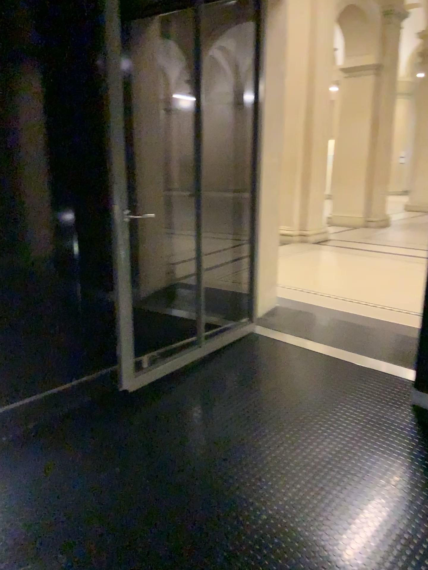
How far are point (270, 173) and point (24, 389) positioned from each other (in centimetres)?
259

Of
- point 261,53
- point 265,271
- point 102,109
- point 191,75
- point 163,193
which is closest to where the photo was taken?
point 102,109

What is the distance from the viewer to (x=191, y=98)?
2926 millimetres

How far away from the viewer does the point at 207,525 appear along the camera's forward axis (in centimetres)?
190

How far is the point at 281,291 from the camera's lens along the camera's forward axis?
4.90 metres

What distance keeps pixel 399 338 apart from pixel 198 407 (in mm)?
1725

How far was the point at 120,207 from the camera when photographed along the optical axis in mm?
2762

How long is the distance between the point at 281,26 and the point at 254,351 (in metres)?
2.65

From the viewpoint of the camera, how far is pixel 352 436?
242 cm

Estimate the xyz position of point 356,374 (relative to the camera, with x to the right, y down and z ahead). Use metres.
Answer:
(0.93, 0.62, 3.06)

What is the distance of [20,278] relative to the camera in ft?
8.06

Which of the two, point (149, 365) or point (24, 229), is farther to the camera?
point (149, 365)

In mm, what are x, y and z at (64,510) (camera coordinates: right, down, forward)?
(-628, 979, 2008)

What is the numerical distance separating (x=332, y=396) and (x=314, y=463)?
64 cm

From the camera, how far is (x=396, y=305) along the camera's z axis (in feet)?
14.7

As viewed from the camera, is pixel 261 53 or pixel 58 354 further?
pixel 261 53

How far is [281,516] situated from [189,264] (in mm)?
1694

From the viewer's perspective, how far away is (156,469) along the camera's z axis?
2.23m

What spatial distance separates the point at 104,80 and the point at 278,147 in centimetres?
189

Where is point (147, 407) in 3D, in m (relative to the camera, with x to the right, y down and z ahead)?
(-0.38, 0.75, 2.75)

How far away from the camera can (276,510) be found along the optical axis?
6.46ft

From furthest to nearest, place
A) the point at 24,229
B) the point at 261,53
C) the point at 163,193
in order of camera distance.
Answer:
1. the point at 261,53
2. the point at 163,193
3. the point at 24,229

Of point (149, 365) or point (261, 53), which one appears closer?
point (149, 365)
